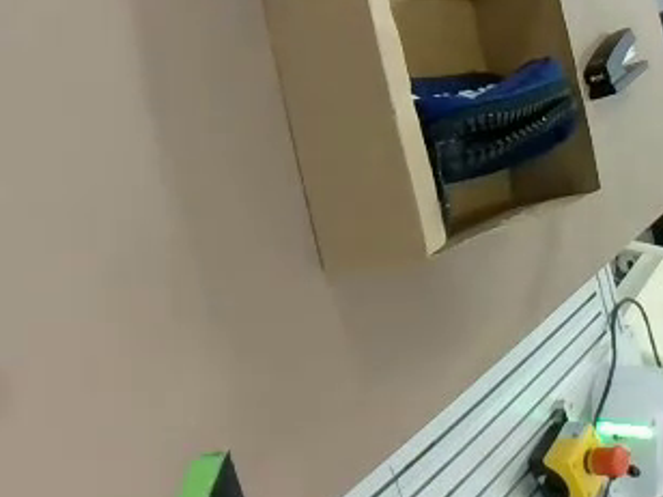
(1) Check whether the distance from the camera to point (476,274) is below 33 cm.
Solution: nope
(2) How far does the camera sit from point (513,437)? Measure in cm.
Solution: Roughly 86.3 cm.
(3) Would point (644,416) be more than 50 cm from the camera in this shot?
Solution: yep
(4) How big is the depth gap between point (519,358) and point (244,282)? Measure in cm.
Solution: It's 43.6 cm farther away.
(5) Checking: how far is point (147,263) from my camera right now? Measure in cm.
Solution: The camera is 40.4 cm from point (147,263).
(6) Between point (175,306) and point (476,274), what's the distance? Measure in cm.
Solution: 27.8 cm or so.
